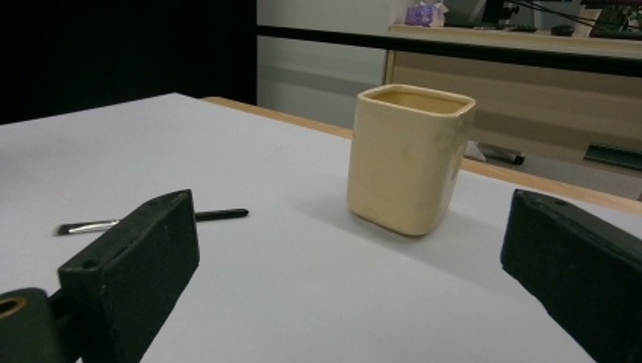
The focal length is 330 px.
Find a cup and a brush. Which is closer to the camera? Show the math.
Cup: at (409, 156), depth ≈ 24.2 cm
Brush: at (221, 215), depth ≈ 28.8 cm
Comparison: 24.2 < 28.8
Answer: cup
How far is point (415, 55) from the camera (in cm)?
136.4
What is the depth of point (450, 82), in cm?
133.2
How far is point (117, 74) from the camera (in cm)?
122.0
